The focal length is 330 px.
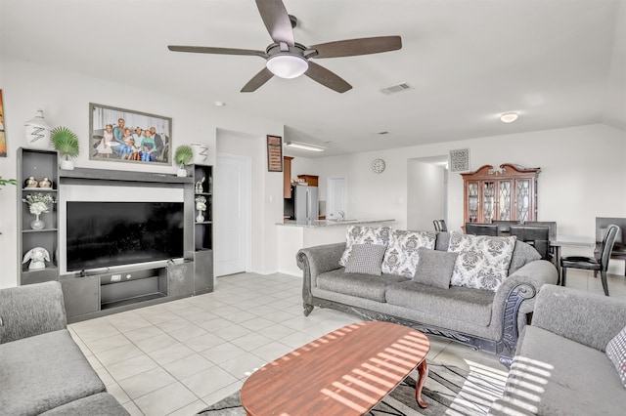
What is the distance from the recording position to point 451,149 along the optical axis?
730cm

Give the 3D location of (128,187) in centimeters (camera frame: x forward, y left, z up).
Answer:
(403, 225, 24)

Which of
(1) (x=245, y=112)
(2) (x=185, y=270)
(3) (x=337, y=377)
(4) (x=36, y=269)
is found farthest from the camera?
(1) (x=245, y=112)

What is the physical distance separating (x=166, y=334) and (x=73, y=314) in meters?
1.10

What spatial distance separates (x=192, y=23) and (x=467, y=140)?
6162mm

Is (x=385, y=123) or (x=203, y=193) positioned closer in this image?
(x=203, y=193)

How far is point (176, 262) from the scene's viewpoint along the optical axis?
428cm

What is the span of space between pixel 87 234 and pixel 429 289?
3.59 m

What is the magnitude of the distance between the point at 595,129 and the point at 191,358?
7.15 m

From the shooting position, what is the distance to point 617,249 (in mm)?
4598

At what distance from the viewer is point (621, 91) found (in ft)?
12.5

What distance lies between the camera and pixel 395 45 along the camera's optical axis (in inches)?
86.9

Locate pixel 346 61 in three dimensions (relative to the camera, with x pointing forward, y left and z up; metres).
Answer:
(3.31, -0.34, 1.47)

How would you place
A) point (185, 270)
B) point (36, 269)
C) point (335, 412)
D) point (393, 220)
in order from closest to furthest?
point (335, 412) → point (36, 269) → point (185, 270) → point (393, 220)

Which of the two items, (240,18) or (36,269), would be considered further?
(36,269)

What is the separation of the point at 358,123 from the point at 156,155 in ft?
10.9

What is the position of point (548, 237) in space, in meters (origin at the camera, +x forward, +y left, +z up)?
(3.90, -2.78, -0.35)

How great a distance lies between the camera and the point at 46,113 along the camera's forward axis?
11.3 ft

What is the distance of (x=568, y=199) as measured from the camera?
6.02m

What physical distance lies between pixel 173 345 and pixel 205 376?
0.69 m

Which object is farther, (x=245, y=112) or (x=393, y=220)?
(x=393, y=220)

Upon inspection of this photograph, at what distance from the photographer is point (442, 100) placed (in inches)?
177

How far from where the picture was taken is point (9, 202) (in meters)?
3.22
